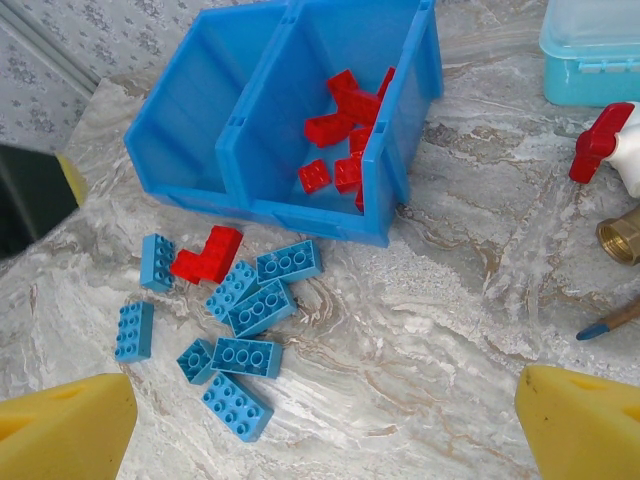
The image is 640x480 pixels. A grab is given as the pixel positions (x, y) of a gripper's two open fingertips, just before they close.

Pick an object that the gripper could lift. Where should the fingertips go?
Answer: [[113, 359], [161, 345]]

